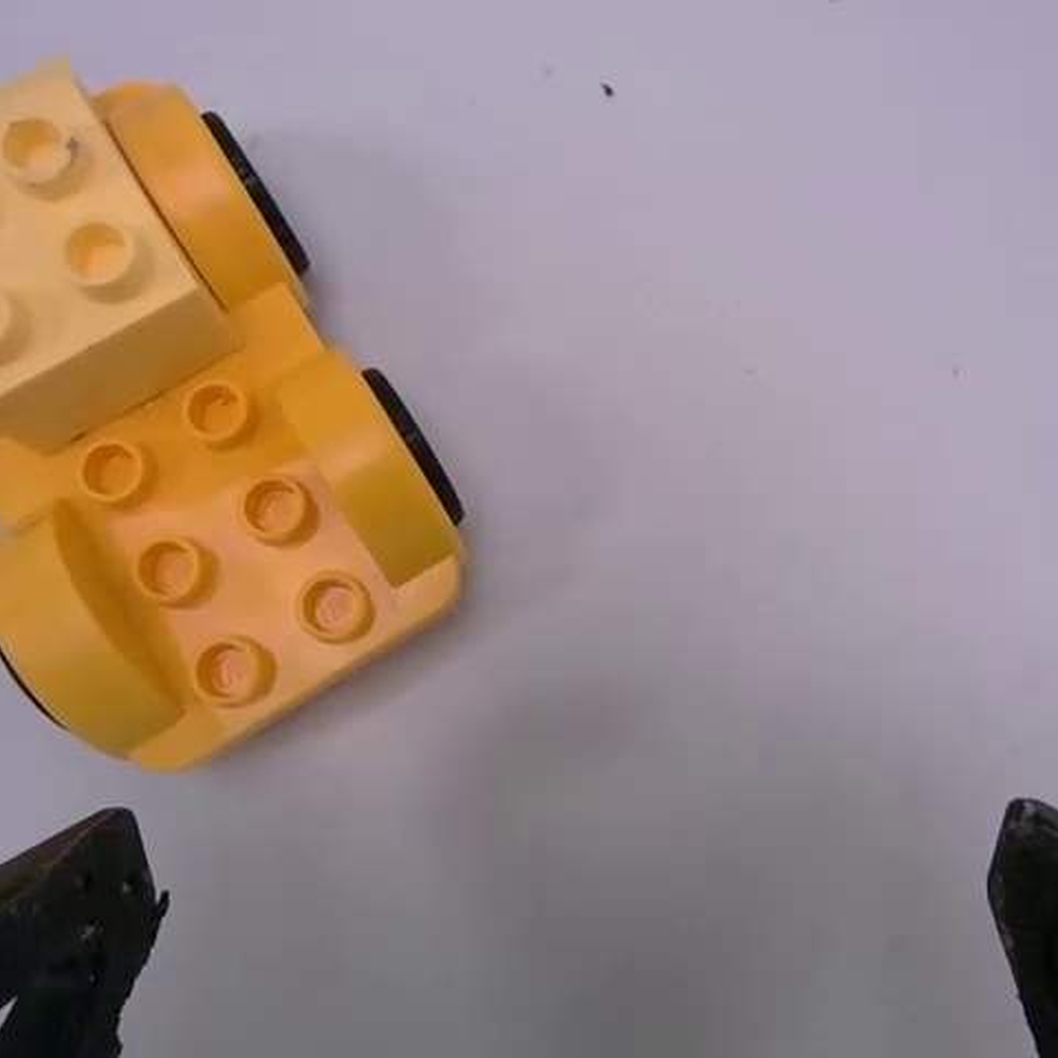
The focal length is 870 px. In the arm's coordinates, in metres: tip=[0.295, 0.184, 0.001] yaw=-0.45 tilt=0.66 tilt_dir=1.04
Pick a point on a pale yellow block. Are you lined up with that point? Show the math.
Pale yellow block: pixel (49, 256)
Spot straight below the gripper: (558, 816)
Offset right in the image ≈ -0.065 m
Offset up in the image ≈ 0.071 m
Image right, in the arm's axes = (cos(yaw), sin(yaw)) = (cos(-0.45), sin(-0.45)) = (0.900, -0.435)
Image up, in the arm's axes = (-sin(yaw), cos(yaw)) = (0.435, 0.900)
Move = offset right × image right + offset up × image up = -0.065 × (0.900, -0.435) + 0.071 × (0.435, 0.900) = (-0.028, 0.092) m
Goal = tip + move = (0.295, 0.184) + (-0.028, 0.092) = (0.267, 0.276) m
Distance to move = √((-0.028)² + 0.092²) = 0.096 m
Lined up (within 0.02 m)? 0.096 ≥ 0.02, so no
